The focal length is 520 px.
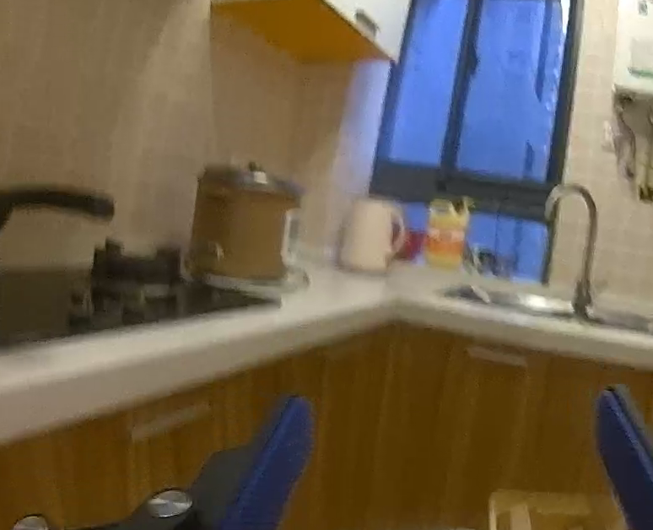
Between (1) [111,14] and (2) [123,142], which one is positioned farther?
(2) [123,142]

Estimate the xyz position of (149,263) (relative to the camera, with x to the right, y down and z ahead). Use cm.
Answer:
(-32.7, -0.3, 91.7)

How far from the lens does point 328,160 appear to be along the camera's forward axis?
66.82 inches

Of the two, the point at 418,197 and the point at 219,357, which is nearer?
the point at 219,357

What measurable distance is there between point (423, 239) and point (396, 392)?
0.746 m

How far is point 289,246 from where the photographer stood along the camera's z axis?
1215 millimetres

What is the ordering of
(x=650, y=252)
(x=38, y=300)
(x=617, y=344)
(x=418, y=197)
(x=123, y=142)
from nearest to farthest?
(x=38, y=300) < (x=617, y=344) < (x=123, y=142) < (x=650, y=252) < (x=418, y=197)

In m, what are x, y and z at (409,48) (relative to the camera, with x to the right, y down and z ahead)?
(0.297, -0.859, 1.922)

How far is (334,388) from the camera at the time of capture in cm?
104.2

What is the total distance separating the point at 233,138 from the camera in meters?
1.501

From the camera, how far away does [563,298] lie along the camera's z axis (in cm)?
155.4

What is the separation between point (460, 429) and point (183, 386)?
2.563 feet

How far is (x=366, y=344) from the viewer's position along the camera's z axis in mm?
1151

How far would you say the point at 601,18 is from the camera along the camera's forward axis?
4.851 feet

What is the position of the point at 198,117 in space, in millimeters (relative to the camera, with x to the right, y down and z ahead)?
(-364, -394, 1363)

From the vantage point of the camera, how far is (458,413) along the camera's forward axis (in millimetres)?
1189

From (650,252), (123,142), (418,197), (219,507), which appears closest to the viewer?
(219,507)

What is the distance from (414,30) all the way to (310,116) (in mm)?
605

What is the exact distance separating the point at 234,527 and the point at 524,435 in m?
1.198

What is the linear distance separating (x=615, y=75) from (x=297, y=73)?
1.047 metres

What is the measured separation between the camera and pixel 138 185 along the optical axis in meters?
1.229

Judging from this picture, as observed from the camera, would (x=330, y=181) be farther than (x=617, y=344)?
Yes

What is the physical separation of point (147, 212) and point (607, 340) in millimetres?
1145
